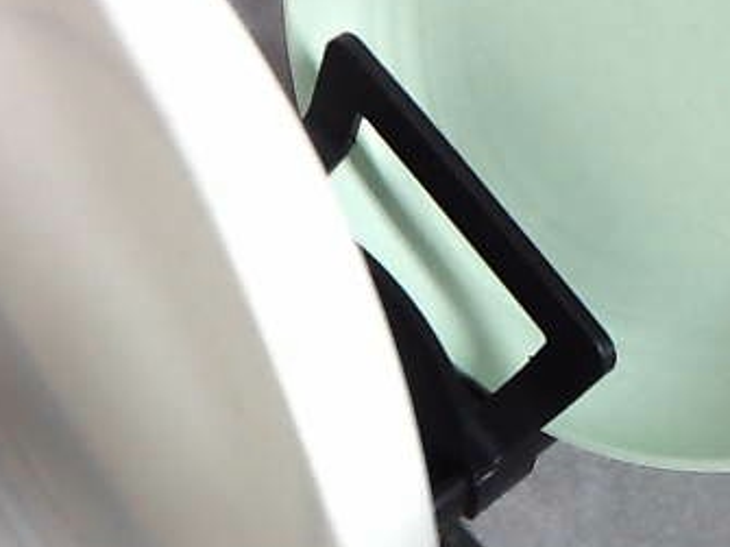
The point at column 576, row 144 has a depth from the camera of 0.255 m.
The distance between the lens and the point at column 59, row 362 is 0.173 m.
The point at column 62, row 304 has a depth from the camera of 0.165 m.
The point at column 543, row 345 appears at a camera distance of 0.237 m.
A straight line from the point at column 59, row 362 to the point at column 650, row 421 would be 0.147 m long.
The Euclidean distance from the point at column 404, row 11 to the point at column 543, row 345 measures 0.102 m.
The depth of the point at column 650, row 421 is 0.247 m.
The distance between the lens and the point at column 404, row 11 is 0.277 m.
